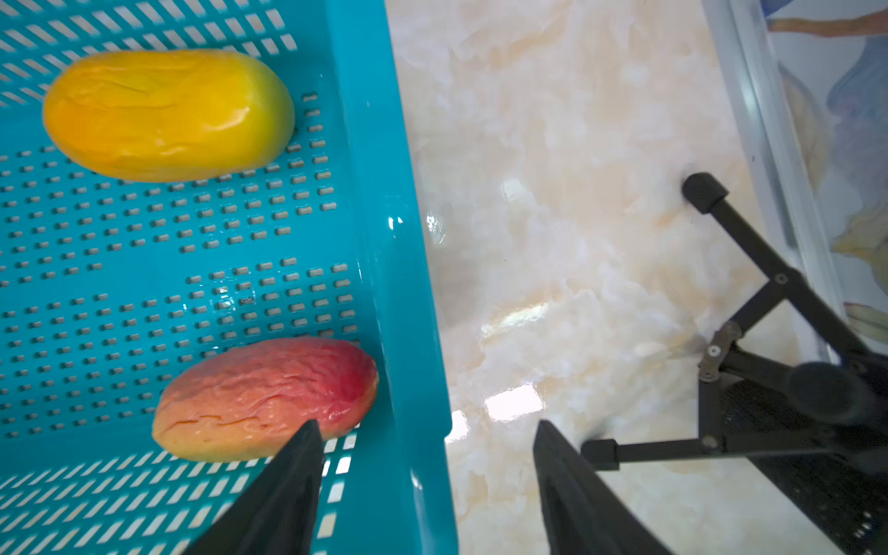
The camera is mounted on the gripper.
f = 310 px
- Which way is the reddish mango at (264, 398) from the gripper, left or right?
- Left
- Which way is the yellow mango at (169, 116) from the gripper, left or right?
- Left
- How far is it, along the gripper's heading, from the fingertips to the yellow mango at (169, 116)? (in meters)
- 0.088 metres
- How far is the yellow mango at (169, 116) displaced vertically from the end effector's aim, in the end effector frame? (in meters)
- 0.082 metres up
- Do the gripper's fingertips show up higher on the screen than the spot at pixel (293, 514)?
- Yes
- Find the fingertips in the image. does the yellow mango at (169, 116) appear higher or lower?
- Higher
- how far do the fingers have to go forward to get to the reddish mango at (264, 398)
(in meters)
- 0.039 metres
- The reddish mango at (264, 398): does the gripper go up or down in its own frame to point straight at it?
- Down
